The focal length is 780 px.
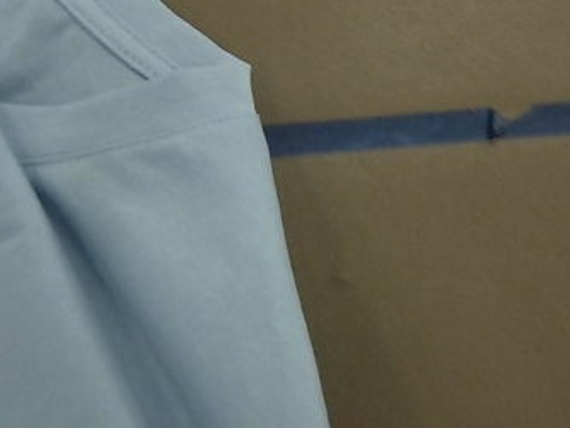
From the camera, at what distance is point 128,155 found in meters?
0.211

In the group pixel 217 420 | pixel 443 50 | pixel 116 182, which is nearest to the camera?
pixel 217 420

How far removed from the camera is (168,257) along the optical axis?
0.656 feet

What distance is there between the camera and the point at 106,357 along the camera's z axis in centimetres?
19.8

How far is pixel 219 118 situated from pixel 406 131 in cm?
5.3

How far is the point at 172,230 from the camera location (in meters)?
0.203

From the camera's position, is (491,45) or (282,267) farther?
(491,45)

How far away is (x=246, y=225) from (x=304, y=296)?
2.5cm

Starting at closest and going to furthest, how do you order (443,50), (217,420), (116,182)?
(217,420), (116,182), (443,50)

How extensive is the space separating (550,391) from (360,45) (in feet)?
0.353

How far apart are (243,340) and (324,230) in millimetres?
39

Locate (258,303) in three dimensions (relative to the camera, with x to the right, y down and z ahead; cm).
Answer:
(-0.7, 2.2, 19.4)

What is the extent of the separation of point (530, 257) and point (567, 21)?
7.5 cm

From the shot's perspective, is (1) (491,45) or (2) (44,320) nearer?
(2) (44,320)

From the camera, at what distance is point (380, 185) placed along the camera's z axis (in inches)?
8.50

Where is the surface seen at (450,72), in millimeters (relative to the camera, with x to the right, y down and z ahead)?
(48, -41, 227)

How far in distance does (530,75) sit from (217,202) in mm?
99

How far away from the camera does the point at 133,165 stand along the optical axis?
0.690 feet

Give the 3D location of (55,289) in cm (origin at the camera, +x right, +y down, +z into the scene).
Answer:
(-5.9, 1.9, 20.0)

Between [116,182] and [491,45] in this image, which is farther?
[491,45]

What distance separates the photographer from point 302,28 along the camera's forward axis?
0.758 ft

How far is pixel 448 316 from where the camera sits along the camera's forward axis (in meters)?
0.207

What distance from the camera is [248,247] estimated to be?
200 millimetres
